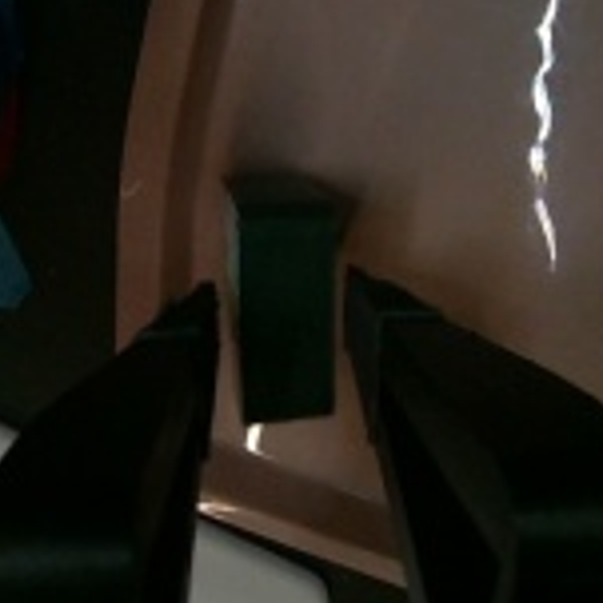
The distance from the camera to point column 1, row 53 is 148 mm.
The distance from the camera to point column 21, row 561 is 70 mm.
The distance from the camera to point column 81, row 301 is 181 mm.
The distance from the camera to point column 173, row 9 is 142 mm.
The distance from the camera to point column 461, row 77 is 153 mm.
The distance from the camera to point column 493, row 357 is 101 mm.
The estimated depth of point column 209, row 565 from the camera is 209 mm.
